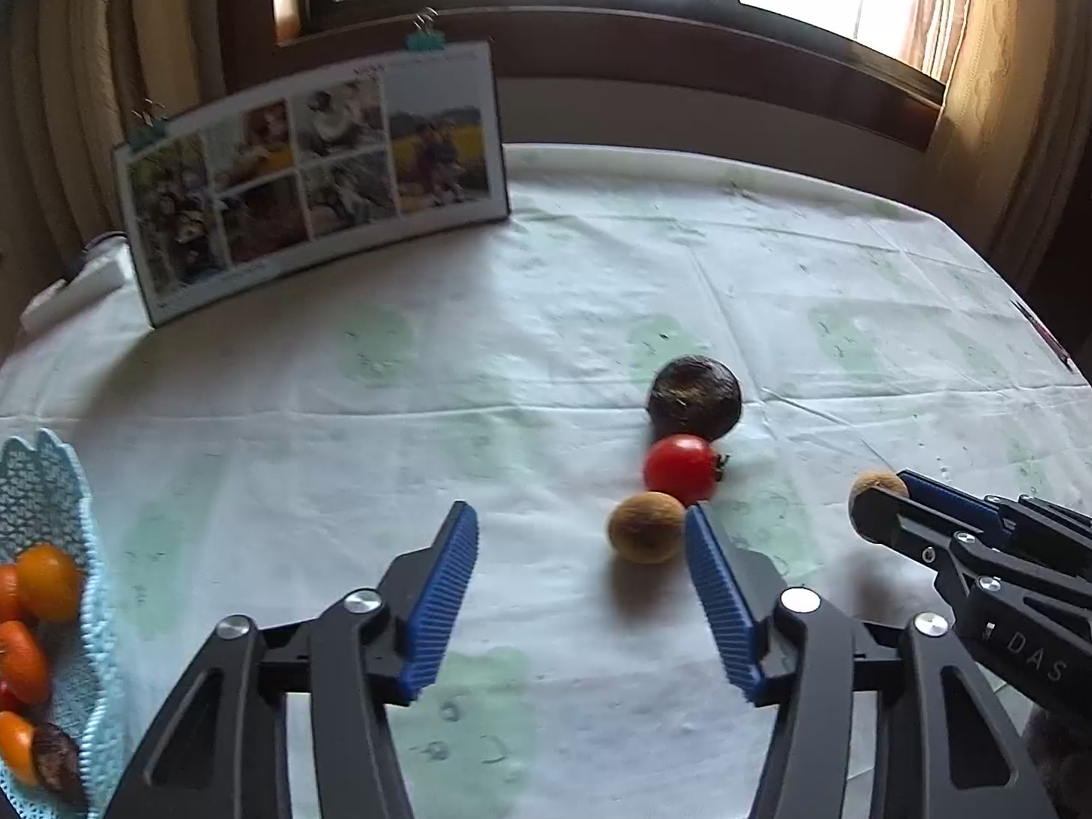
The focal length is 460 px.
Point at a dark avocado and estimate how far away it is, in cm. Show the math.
Position in the image: (694, 396)
Endpoints: (647, 403), (742, 396)
Size in the image = √((742 - 647)² + (403 - 396)²) = 95 px
Actual size ≈ 4.0 cm
Depth = focal length × actual size / size in the image = 460 × 4.0 / 95 = 19.4 cm
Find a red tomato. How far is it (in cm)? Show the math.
Position in the image: (680, 468)
Endpoints: (647, 454), (718, 481)
Size in the image = √((718 - 647)² + (481 - 454)²) = 76 px
Actual size ≈ 2.8 cm
Depth = focal length × actual size / size in the image = 460 × 2.8 / 76 = 16.9 cm
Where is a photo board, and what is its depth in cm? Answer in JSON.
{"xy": [310, 176], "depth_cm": 25.1}
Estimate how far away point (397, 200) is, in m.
0.29
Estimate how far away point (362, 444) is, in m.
0.18
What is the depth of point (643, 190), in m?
0.38
